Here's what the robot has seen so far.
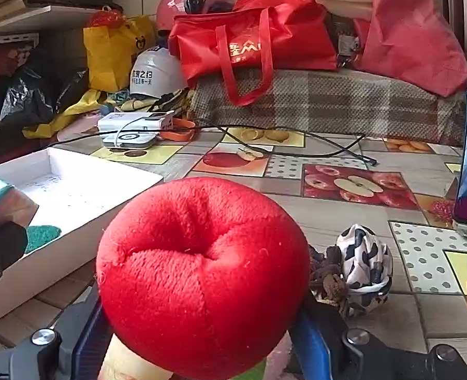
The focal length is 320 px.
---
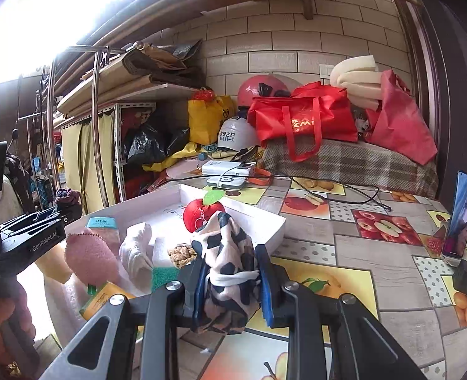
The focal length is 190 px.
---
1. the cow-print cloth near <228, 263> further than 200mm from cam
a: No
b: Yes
a
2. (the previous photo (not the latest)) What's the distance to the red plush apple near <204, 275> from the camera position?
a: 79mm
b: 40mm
a
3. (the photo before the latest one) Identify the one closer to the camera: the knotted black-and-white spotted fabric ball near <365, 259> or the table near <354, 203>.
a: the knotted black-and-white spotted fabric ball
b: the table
a
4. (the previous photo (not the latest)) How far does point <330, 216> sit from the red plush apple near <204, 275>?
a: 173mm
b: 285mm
b
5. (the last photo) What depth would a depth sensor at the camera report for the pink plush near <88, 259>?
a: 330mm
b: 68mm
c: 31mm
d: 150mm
d
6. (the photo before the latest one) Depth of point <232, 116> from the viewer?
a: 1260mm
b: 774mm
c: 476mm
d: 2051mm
b
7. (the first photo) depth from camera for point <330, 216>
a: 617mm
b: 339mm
b
